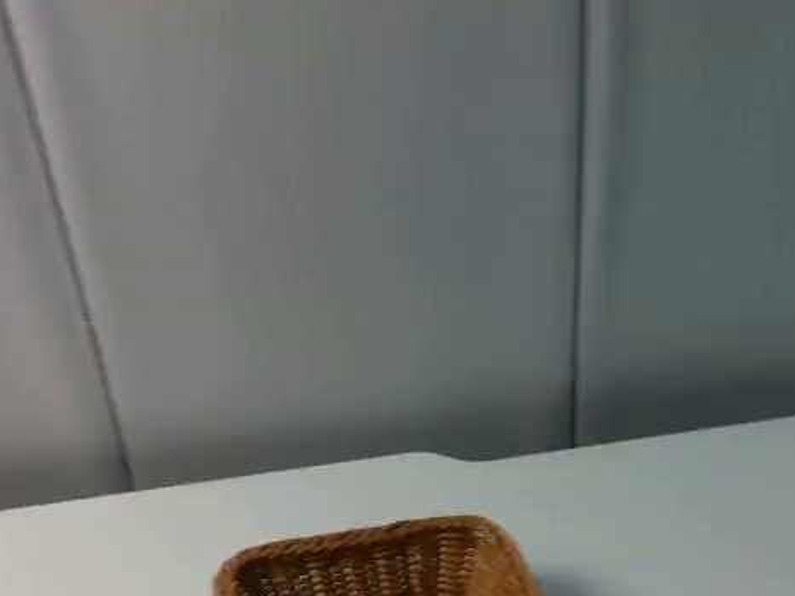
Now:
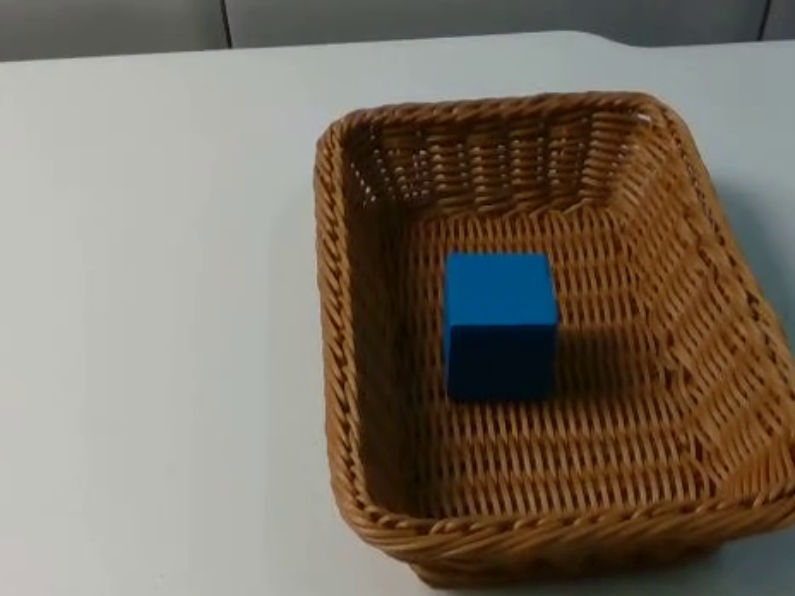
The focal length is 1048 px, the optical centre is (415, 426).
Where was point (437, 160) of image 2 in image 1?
[316, 581]
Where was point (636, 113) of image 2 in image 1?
[473, 532]
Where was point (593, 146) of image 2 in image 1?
[443, 559]
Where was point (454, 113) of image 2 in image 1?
[325, 545]
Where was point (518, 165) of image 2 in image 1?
[384, 579]
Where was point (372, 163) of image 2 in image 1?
[262, 590]
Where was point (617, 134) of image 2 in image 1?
[460, 548]
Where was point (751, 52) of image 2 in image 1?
[564, 459]
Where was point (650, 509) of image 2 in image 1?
out of view
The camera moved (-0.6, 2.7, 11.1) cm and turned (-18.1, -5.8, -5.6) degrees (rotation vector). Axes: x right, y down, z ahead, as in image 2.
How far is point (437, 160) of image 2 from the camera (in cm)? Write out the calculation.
Same point in image 1: (316, 581)
Lens distortion: small
With the camera's turn undone = (316, 581) rotated by (18.1, 5.8, 5.6) degrees = (425, 242)
Shift in y = 242 - 160 = 82 px
Pixels from centre = 242 - 426 = -184 px
Depth = (focal length · move down - pixels from centre · move ahead) / shift = (1048 · 2.7 - (-184) · 11.1) / 82 = (2829.6 - (-2042.4)) / 82 = 4872 / 82 = 59.4 cm
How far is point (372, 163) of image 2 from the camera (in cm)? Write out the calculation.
Same point in image 1: (262, 590)
Lens distortion: small
With the camera's turn undone = (262, 590) rotated by (18.1, 5.8, 5.6) degrees = (371, 246)
Shift in y = 246 - 163 = 83 px
Pixels from centre = 246 - 426 = -180 px
Depth = (focal length · move down - pixels from centre · move ahead) / shift = (1048 · 2.7 - (-180) · 11.1) / 83 = (2829.6 - (-1998)) / 83 = 4827.6 / 83 = 58.2 cm
